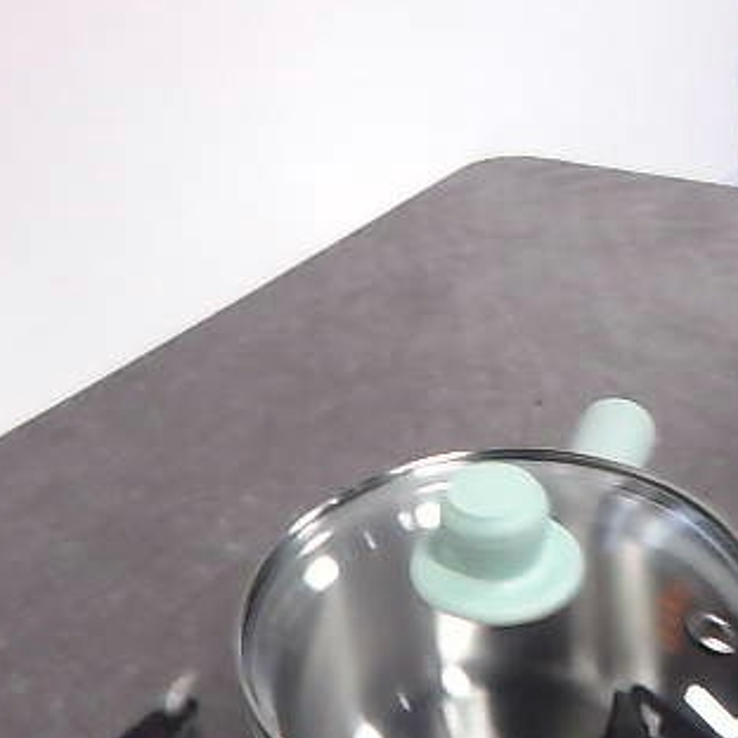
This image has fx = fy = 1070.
Seen from the camera, the mint-green knob at (497, 561) lies at a depth of 12in.
